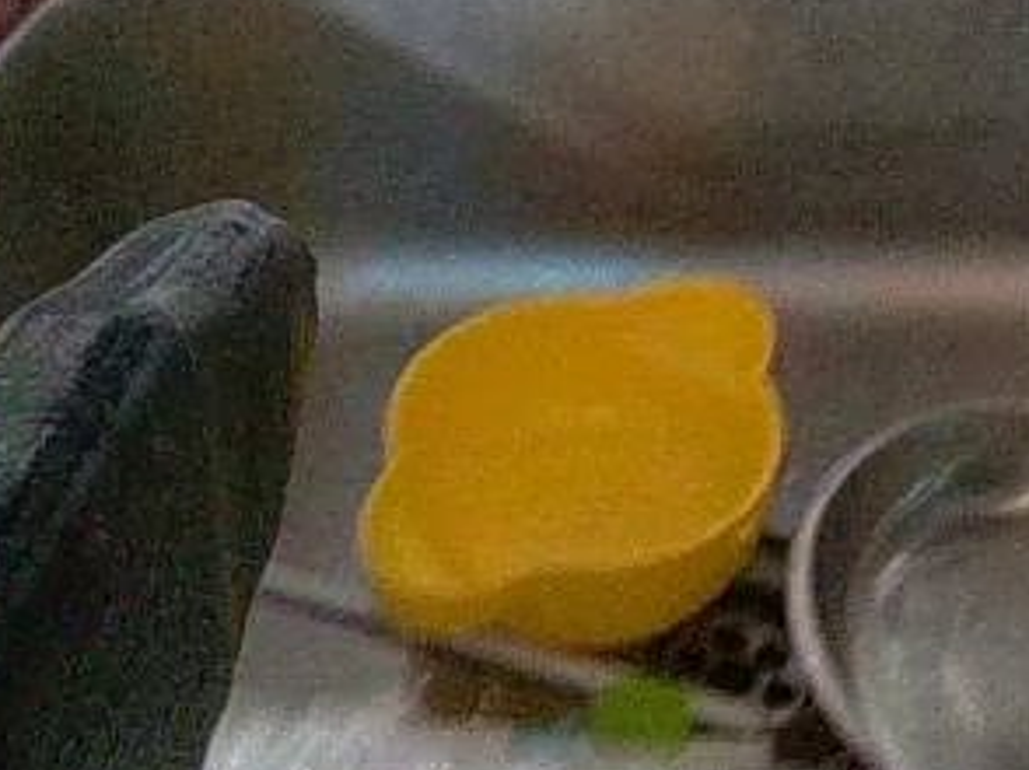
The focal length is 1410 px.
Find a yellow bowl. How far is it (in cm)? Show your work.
Location: (568, 449)
Opposite edges: (383, 465), (782, 465)
Size in the image = 782 - 383 = 399 px
Real size ~ 9.9 cm
Depth = focal length * real size / size in the image = 1410 * 9.9 / 399 = 35.0 cm
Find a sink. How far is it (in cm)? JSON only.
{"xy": [656, 117], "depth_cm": 43.9}
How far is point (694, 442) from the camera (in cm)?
35.8
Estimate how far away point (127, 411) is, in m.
0.070
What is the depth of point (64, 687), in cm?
6.3
